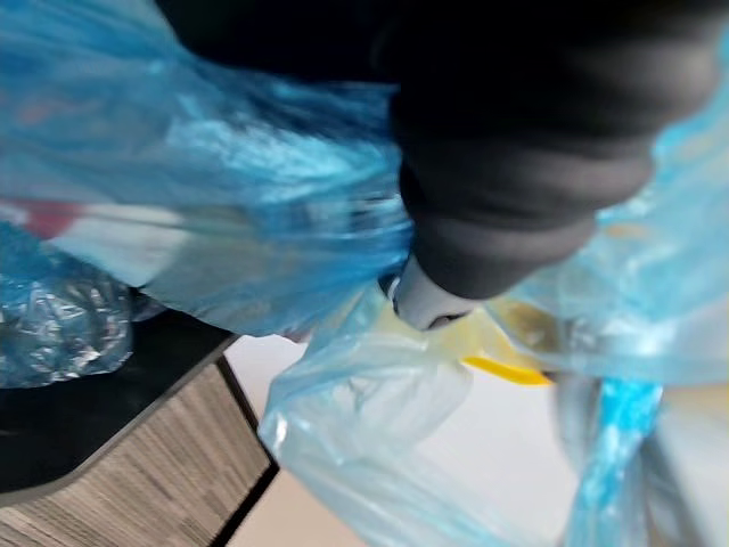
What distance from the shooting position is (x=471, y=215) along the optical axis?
66 millimetres

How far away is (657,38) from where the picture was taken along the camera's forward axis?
0.04 meters

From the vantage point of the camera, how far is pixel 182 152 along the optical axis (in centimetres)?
9.6

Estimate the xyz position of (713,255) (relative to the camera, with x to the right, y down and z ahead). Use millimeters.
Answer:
(151, -12, 151)

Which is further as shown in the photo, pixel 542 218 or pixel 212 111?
pixel 212 111

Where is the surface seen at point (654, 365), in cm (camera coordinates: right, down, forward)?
(15.4, 4.5, 18.8)

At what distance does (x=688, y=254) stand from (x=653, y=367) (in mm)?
73

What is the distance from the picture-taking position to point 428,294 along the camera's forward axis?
0.09 meters

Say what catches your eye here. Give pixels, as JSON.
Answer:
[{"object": "crumpled blue liner", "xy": [57, 319]}]

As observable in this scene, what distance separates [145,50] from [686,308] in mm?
233

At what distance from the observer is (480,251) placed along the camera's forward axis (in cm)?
7.0

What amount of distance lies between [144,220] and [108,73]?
0.132 feet

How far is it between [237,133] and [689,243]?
0.18 m

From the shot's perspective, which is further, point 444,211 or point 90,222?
point 90,222

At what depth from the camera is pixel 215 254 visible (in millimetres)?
113

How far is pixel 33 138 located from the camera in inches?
3.90

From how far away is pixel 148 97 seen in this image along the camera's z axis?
0.300 feet

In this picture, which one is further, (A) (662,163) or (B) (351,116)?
(A) (662,163)
